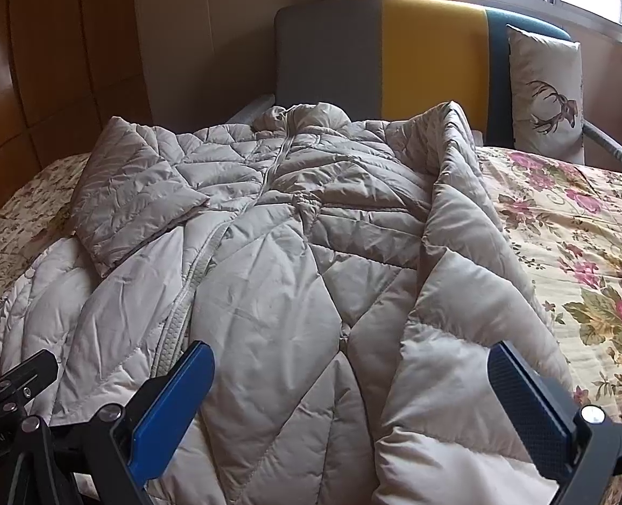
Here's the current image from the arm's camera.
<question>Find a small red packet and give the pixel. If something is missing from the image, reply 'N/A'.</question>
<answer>N/A</answer>
<question>Point to the headboard. If something is missing from the image, reply 'N/A'.</question>
<answer>column 430, row 54</answer>
